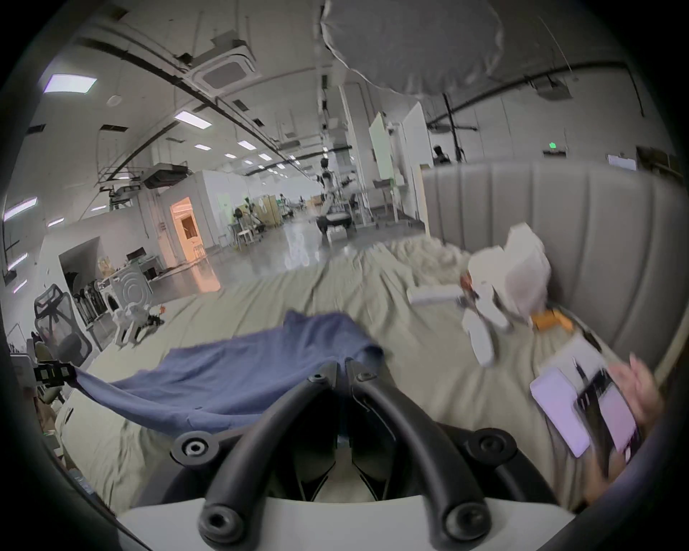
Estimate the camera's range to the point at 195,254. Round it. 6.1 m
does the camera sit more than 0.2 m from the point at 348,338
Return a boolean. true
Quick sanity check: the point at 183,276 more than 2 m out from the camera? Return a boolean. true
